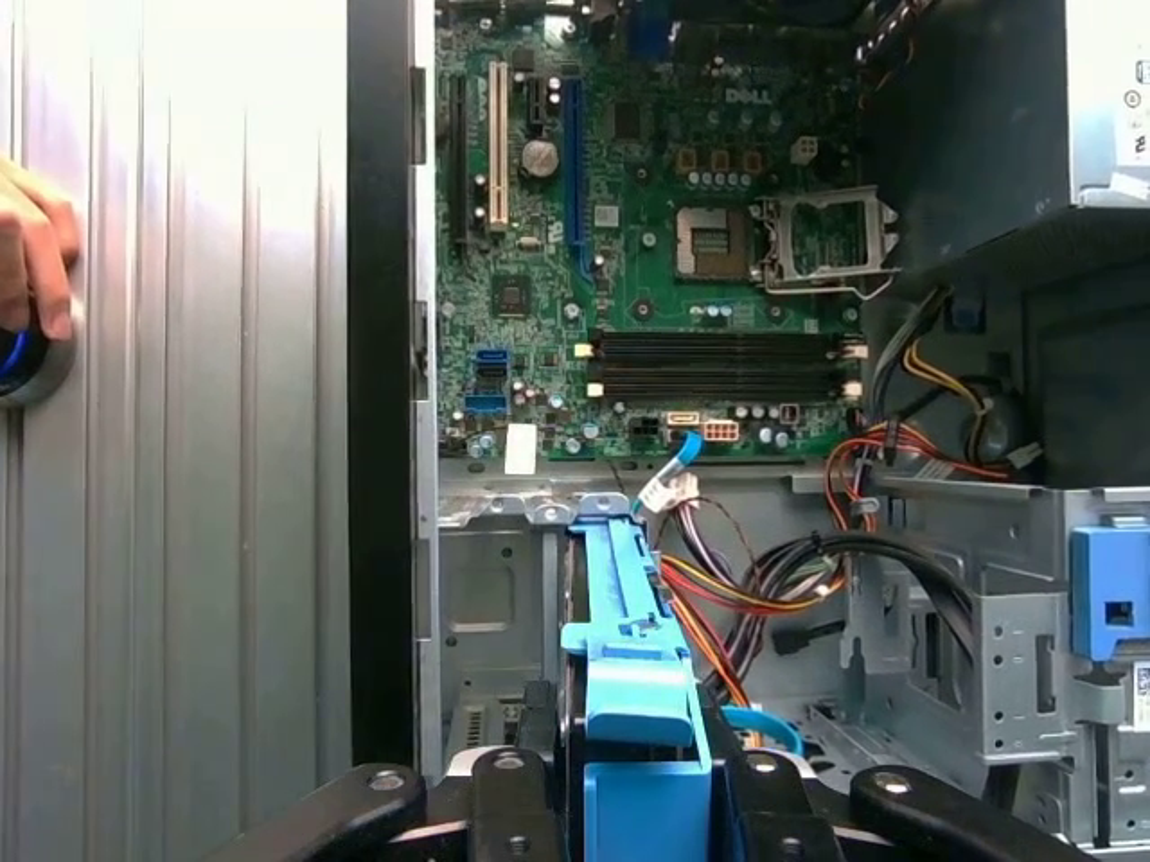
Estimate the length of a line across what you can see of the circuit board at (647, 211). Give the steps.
Physical span ≈ 22.2 cm
Endpoints: (647, 51), (647, 455)
Span in the image = 455 - 51 = 404 px
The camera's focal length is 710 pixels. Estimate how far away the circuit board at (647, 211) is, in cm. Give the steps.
Distance = focal length · physical span / span in the image = 710 · 22.2 / 404 = 39.0 cm
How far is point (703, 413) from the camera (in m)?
0.39
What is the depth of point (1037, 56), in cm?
27.6
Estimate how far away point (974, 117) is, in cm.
31.3
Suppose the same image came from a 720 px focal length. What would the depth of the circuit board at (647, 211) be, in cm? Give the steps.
Distance = focal length · physical span / span in the image = 720 · 22.2 / 404 = 39.6 cm
